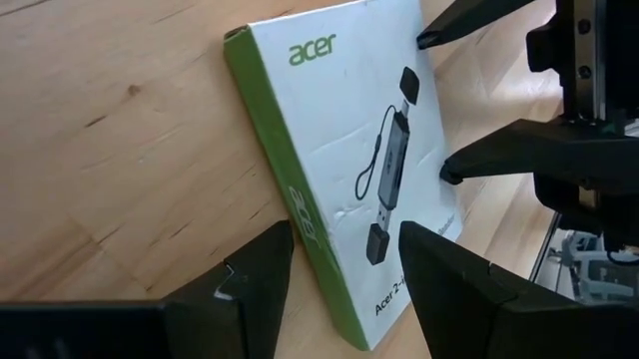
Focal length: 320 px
(1) Give me the side offset to the green-and-white box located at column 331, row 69, measured from the fingertips. [metres]
Solution: 0.007 meters left
(2) In the approach direction, what's the distance between the fingertips and the green-and-white box? [metres]
Solution: about 0.007 meters
(3) Is it an upward or downward move in the gripper's image to point at the green-and-white box?
Solution: up
